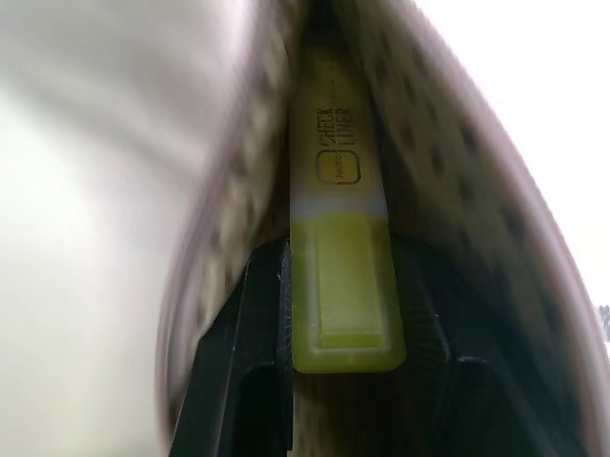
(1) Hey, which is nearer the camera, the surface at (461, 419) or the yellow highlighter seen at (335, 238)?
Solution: The surface at (461, 419).
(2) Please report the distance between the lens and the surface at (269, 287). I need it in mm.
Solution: 70 millimetres.
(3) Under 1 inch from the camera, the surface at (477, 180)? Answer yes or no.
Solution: No.
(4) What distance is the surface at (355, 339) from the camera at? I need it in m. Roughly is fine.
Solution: 0.07 metres.
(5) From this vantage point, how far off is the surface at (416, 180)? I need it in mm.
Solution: 84 millimetres.
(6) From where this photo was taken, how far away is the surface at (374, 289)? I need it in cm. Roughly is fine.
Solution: 8 centimetres.
